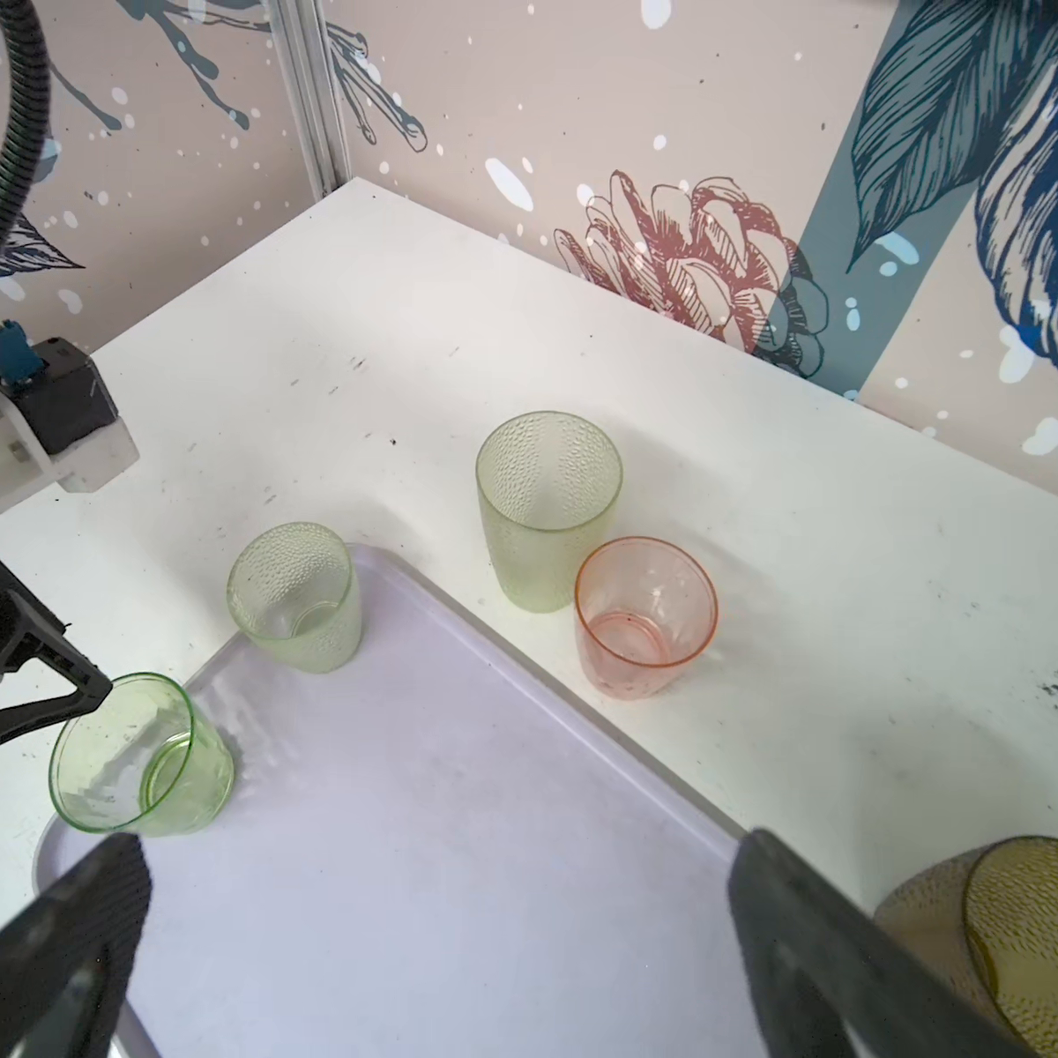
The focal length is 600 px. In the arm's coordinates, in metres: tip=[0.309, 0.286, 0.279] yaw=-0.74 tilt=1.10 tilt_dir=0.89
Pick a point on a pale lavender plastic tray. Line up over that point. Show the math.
Pale lavender plastic tray: pixel (451, 879)
Where the gripper would land: (487, 943)
Offset right in the picture ~ -0.019 m
Offset up in the picture ~ 0.028 m
Picture right, in the arm's axes = (cos(yaw), sin(yaw)) = (cos(-0.74), sin(-0.74)) = (0.738, -0.674)
Picture up, in the arm's axes = (-sin(yaw), cos(yaw)) = (0.674, 0.738)
Move = offset right * picture right + offset up * picture up = -0.019 * (0.738, -0.674) + 0.028 * (0.674, 0.738) = (0.005, 0.033) m
Target = tip + move = (0.309, 0.286) + (0.005, 0.033) = (0.314, 0.319) m
Length of the move = sqrt(0.005**2 + 0.033**2) = 0.033 m
Lined up before the move (within 0.02 m)? 0.033 >= 0.02, so no
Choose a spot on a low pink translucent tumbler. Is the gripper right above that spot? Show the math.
Low pink translucent tumbler: pixel (651, 570)
Where the gripper would land: (487, 943)
Offset right in the picture ~ 0.107 m
Offset up in the picture ~ 0.171 m
Picture right, in the arm's axes = (cos(yaw), sin(yaw)) = (cos(-0.74), sin(-0.74)) = (0.738, -0.674)
Picture up, in the arm's axes = (-sin(yaw), cos(yaw)) = (0.674, 0.738)
Move = offset right * picture right + offset up * picture up = 0.107 * (0.738, -0.674) + 0.171 * (0.674, 0.738) = (0.194, 0.054) m
Target = tip + move = (0.309, 0.286) + (0.194, 0.054) = (0.503, 0.340) m
Length of the move = sqrt(0.194**2 + 0.054**2) = 0.201 m
Lined up (within 0.02 m)? 0.201 >= 0.02, so no
